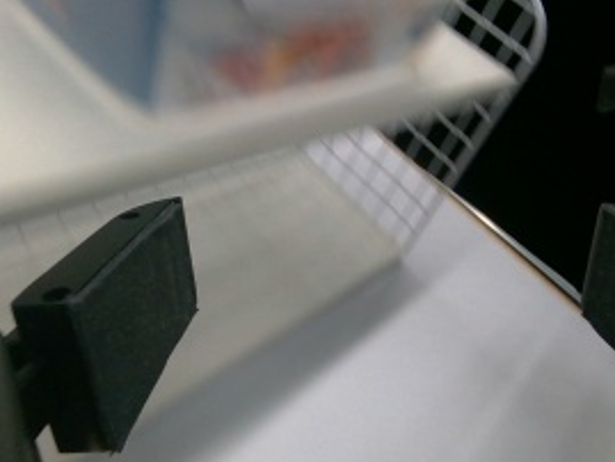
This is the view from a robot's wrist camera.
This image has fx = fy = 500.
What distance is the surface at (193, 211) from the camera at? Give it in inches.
16.3 inches

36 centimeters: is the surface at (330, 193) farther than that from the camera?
yes

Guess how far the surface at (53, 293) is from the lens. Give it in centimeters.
6.9 centimeters

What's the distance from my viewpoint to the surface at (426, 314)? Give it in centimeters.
43.2 centimeters

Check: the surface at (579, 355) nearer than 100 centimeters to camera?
yes

